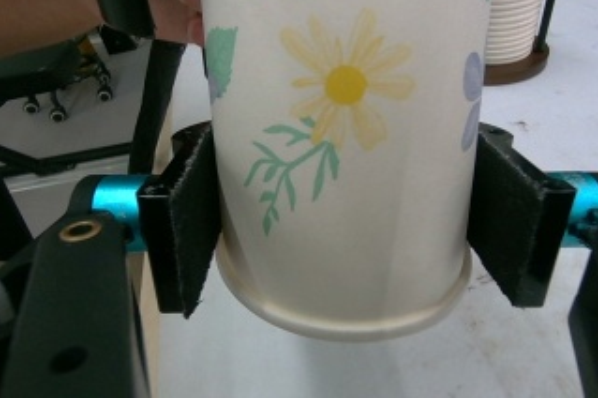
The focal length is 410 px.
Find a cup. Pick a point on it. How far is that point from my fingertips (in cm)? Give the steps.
Where the fingertips would meet: pixel (337, 196), depth ≈ 11.2 cm
Cup: pixel (343, 153), depth ≈ 7.8 cm
Ahead = object depth − fingertip depth = 7.8 − 11.2 = -3.4 cm
Right of the fingertips ≈ -0.1 cm
Down from the fingertips ≈ -1.0 cm
Total distance = √(ahead² + right² + down²) = √((-3.4)² + (-0.1)² + (-1.0)²) = 3.5 cm
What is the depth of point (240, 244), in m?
0.09
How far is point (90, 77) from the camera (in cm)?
222.1
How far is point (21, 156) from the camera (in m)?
1.54
